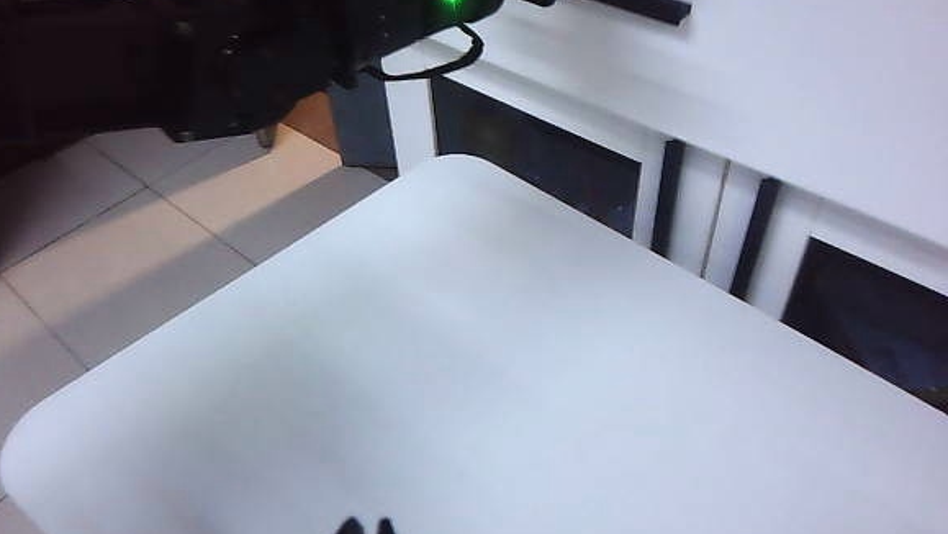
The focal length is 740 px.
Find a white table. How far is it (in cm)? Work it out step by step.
Location: (523, 407)
Edge pixels: (51, 394), (911, 394)
Apparent span = 911 - 51 = 860 px
Actual span: about 60.5 cm
Distance = focal length * actual span / apparent span = 740 * 60.5 / 860 = 52.1 cm
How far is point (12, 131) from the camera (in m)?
0.317
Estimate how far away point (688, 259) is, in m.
0.642
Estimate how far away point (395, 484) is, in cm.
48.1
